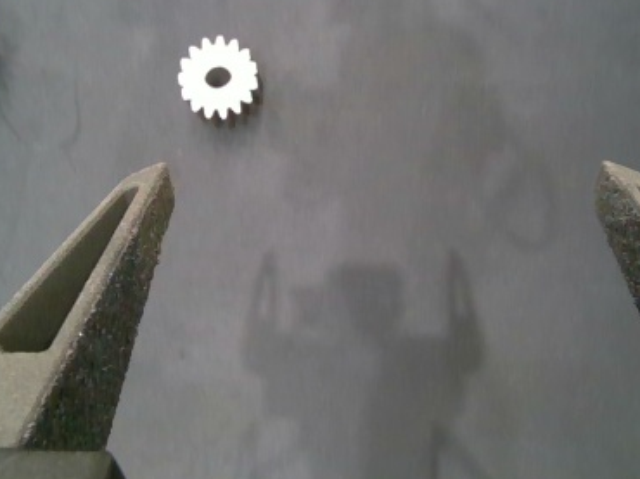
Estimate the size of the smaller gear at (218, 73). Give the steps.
Physical size ≈ 4.2 cm
Opposite edges: (218, 37), (218, 114)
Apparent size = 114 − 37 = 77 px
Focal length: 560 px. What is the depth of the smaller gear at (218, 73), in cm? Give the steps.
Distance from the camera = focal length × physical size ÷ apparent size = 560 × 4.2 ÷ 77 = 30.5 cm
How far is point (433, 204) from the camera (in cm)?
31.7
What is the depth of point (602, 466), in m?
0.303
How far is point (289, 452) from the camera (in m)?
0.305
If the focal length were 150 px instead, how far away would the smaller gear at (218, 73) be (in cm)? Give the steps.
Distance from the camera = focal length × physical size ÷ apparent size = 150 × 4.2 ÷ 77 = 8.2 cm
